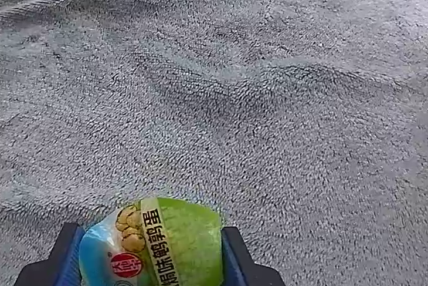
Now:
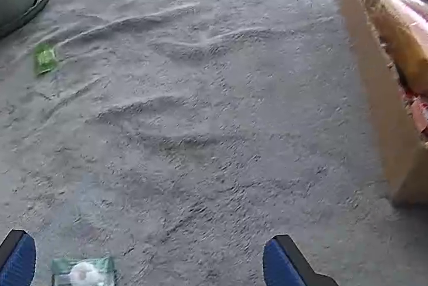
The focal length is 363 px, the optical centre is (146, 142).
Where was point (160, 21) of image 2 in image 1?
[157, 5]
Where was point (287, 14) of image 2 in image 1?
[384, 44]
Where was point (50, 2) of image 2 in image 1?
out of view
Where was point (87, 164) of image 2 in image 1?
out of view
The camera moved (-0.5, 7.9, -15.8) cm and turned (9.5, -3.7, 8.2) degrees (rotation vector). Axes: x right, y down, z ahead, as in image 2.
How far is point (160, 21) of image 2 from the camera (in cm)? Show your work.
In image 1: (157, 5)
Lens distortion: too large to triangulate
Depth by eye ≈ 35.5 cm
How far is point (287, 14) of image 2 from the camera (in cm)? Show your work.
In image 1: (384, 44)
Lens distortion: too large to triangulate
Depth by eye ≈ 31.9 cm
